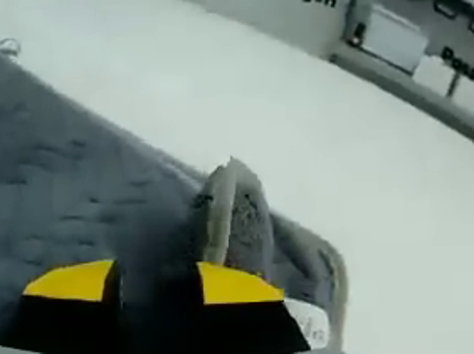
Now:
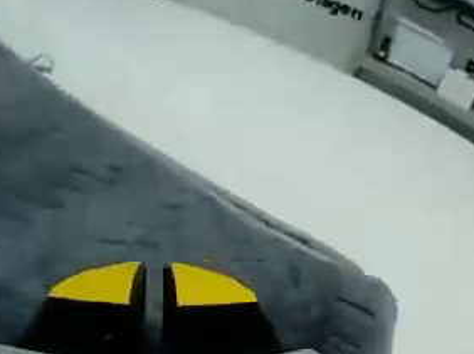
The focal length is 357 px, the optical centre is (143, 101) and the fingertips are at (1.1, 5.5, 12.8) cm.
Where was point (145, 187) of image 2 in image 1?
[112, 165]
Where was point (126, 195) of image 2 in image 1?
[93, 173]
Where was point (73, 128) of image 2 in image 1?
[38, 108]
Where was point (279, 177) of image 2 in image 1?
[248, 155]
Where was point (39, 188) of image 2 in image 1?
[3, 166]
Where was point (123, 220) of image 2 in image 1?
[88, 197]
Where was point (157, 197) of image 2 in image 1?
[123, 174]
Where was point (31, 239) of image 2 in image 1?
out of view
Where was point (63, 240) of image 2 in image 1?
[27, 218]
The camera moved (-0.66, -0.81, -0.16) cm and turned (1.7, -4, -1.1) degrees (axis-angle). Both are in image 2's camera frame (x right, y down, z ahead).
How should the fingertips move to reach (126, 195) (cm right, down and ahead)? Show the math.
Match in image 1: (93, 173)
Lens distortion: too large to triangulate
Depth by eye ~ 20.8 cm
Right of the camera = (x - centre x) * depth / focal length = (126 - 143) * 20.8 / 357 = -1.0 cm
Down from the camera = (y - centre y) * depth / focal length = (195 - 101) * 20.8 / 357 = 5.5 cm
Offset = (right, down, depth) - fingertips = (-1.0, 5.5, 20.8) - (1.1, 5.5, 12.8) = (-2.1, 0.0, 8.0) cm
If I closed now, would that point be between the fingertips? no
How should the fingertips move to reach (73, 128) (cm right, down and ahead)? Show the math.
Match in image 1: (38, 108)
Lens distortion: small
With the camera's turn undone = (38, 108) rotated by (-1.7, 4, 1.1) degrees = (64, 117)
Shift in y = 117 - 128 = -11 px
Pixels from centre = 117 - 101 = 16 px
Depth = (focal length * move down - pixels from centre * move ahead) / shift = (357 * (-0.81) - 16 * (-0.16)) / (-11) = (-289.17 - (-2.56)) / (-11) = -286.61 / (-11) = 26.1 cm
Right of the camera = (x - centre x) * depth / focal length = (73 - 143) * 26.1 / 357 = -5.1 cm
Down from the camera = (y - centre y) * depth / focal length = (128 - 101) * 26.1 / 357 = 2.0 cm
Offset = (right, down, depth) - fingertips = (-5.1, 2.0, 26.1) - (1.1, 5.5, 12.8) = (-6.2, -3.5, 13.3) cm
If I closed now, would that point be between the fingertips? no
